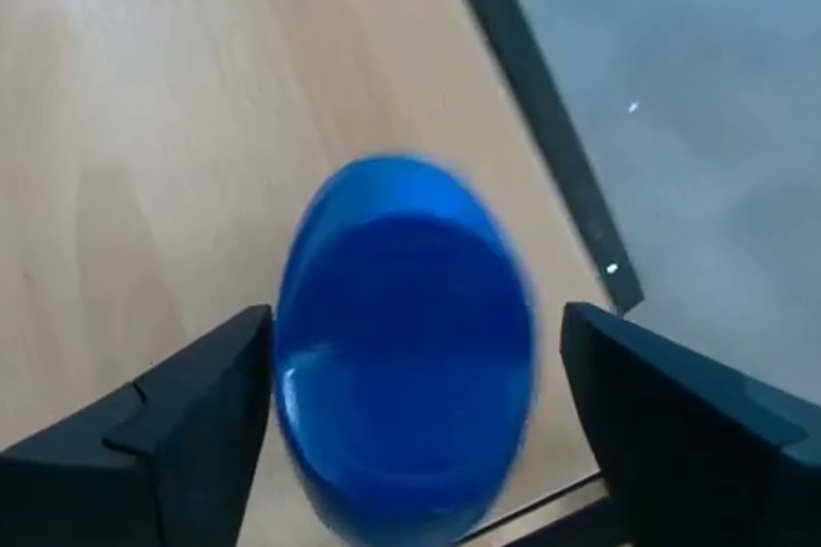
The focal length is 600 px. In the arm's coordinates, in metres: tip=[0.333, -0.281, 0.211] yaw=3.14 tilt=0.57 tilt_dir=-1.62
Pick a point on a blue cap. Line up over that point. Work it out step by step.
Blue cap: at (404, 345)
Spot straight below the gripper: (428, 326)
Gap right in the image ≈ -0.007 m
Gap up in the image ≈ -0.003 m
Image right, in the arm's axes = (cos(yaw), sin(yaw)) = (cos(3.14), sin(3.14)) = (-1.000, 0.002)
Image up, in the arm's axes = (-sin(yaw), cos(yaw)) = (-0.002, -1.000)
Move = gap right × image right + gap up × image up = -0.007 × (-1.000, 0.002) + (-0.003) × (-0.002, -1.000) = (0.007, 0.003) m
New position = tip + move = (0.333, -0.281) + (0.007, 0.003) = (0.340, -0.278) m
Length of the move = √(0.007² + 0.003²) = 0.008 m
Lined up to begin with (within 0.02 m)? 0.008 < 0.02, so yes
